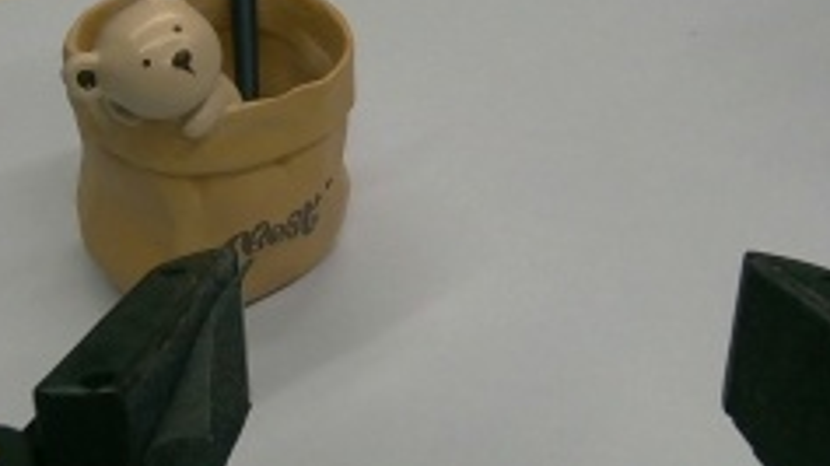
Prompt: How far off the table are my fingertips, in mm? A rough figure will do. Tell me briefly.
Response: The tool tip's height over the table is 110mm.

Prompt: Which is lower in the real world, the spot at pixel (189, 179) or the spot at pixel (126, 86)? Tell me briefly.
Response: The one that's lower is the spot at pixel (189, 179).

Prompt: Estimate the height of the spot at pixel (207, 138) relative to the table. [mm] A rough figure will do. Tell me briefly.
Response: The spot at pixel (207, 138) is 71mm above the table.

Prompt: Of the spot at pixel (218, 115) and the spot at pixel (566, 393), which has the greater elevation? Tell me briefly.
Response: The one that's higher is the spot at pixel (218, 115).

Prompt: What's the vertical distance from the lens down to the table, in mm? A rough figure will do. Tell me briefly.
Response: The lens's height over the table is 197mm.

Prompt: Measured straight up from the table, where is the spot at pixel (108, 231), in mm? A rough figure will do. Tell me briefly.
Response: Relative to the table, the height of the spot at pixel (108, 231) is 32mm.

